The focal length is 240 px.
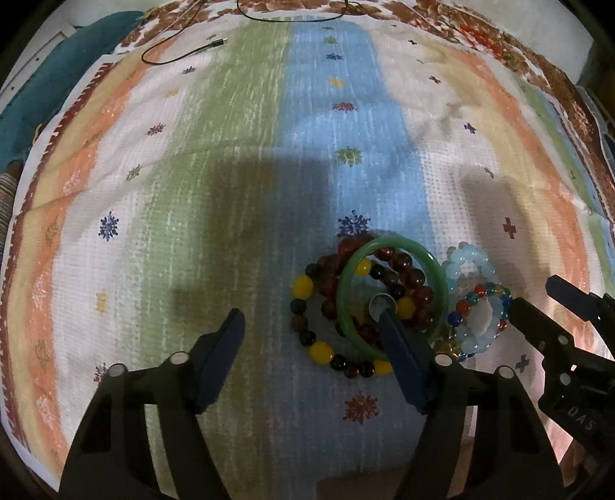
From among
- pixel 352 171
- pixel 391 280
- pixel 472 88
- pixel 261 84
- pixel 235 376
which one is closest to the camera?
pixel 235 376

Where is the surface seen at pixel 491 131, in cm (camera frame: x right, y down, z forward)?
(20.7, -14.2, 18.6)

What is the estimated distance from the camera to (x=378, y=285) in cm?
14.1

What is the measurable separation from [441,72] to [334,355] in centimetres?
38.1

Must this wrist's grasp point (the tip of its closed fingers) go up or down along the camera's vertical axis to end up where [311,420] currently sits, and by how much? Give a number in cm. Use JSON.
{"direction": "down", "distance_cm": 6.3}

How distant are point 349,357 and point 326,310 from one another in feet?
0.105

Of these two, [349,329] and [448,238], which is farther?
[448,238]

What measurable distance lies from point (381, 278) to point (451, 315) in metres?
0.051

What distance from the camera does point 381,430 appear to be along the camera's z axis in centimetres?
11.3

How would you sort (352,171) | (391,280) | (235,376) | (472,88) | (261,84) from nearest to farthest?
(235,376) → (391,280) → (352,171) → (261,84) → (472,88)

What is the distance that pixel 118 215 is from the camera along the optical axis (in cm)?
13.9

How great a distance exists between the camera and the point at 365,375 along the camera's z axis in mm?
122

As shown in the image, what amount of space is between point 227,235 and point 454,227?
16.0 centimetres

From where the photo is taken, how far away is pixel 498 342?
127 millimetres

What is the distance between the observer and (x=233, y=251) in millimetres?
142

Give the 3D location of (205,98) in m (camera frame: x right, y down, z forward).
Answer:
(-0.109, -0.161, 0.187)

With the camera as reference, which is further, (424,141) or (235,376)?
(424,141)

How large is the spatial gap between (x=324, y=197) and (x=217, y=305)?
9.8cm

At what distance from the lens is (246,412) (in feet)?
0.368

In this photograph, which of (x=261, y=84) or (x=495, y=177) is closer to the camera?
(x=495, y=177)

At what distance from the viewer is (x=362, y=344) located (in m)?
0.119

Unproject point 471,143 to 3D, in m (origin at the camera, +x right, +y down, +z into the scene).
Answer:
(0.158, -0.110, 0.176)

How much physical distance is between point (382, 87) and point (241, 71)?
158mm

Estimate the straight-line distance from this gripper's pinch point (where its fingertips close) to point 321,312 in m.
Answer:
0.008

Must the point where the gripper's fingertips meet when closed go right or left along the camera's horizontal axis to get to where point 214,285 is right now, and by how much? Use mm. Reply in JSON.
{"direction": "left", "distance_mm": 59}

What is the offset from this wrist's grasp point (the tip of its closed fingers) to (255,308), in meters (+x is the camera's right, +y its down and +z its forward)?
(-0.033, -0.003, 0.003)

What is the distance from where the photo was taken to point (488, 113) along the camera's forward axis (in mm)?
198
